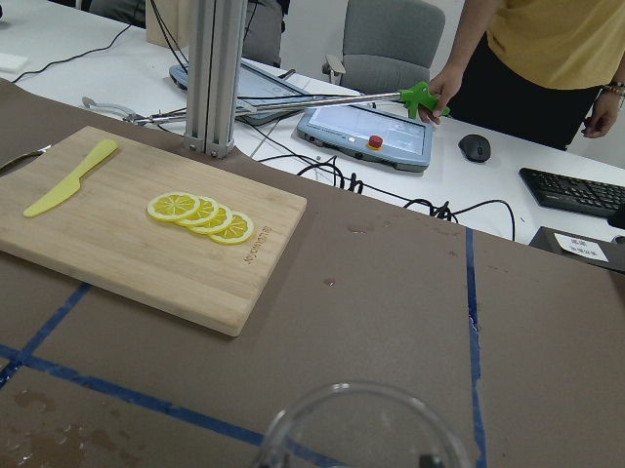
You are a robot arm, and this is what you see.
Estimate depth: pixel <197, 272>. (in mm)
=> 465mm
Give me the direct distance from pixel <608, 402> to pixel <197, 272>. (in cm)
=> 44.7cm
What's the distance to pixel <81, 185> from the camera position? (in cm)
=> 53.0cm
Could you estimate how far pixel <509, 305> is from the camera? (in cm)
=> 55.1cm
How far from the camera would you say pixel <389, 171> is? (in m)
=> 0.957m
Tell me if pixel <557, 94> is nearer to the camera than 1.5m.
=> yes
